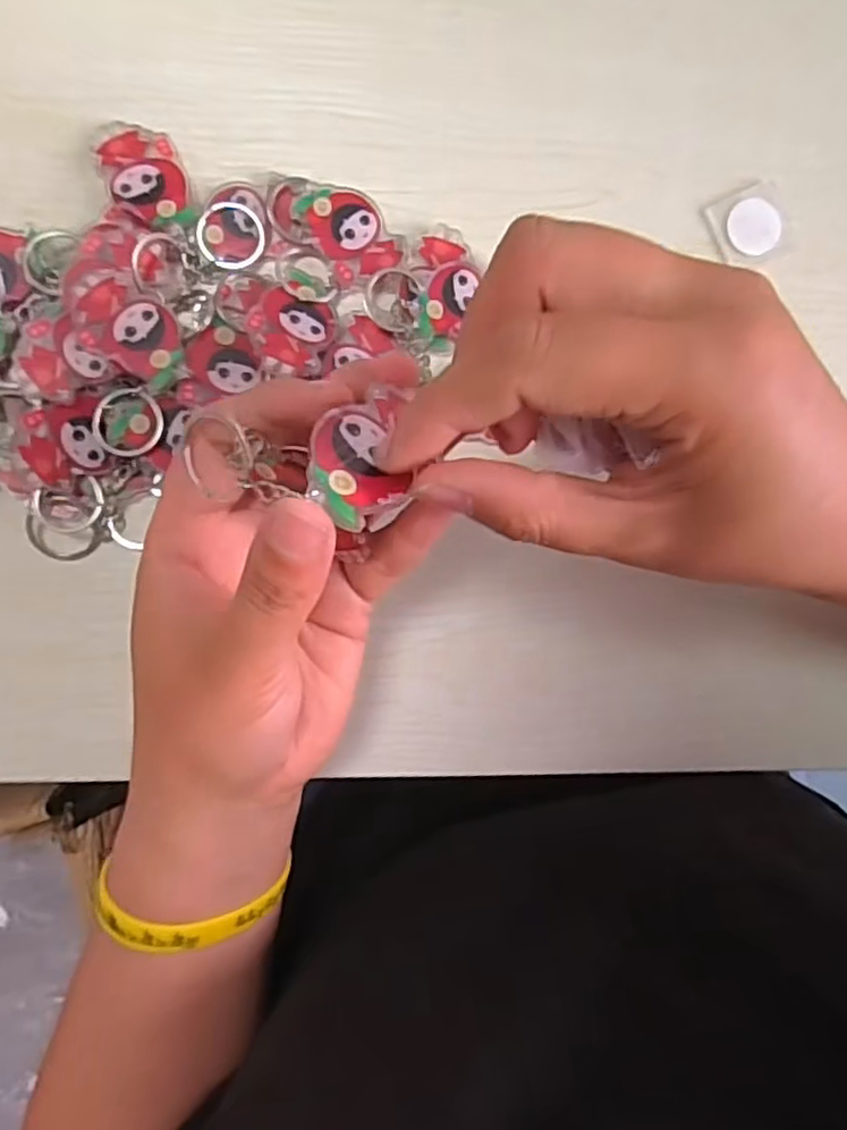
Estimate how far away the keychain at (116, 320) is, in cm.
25.3
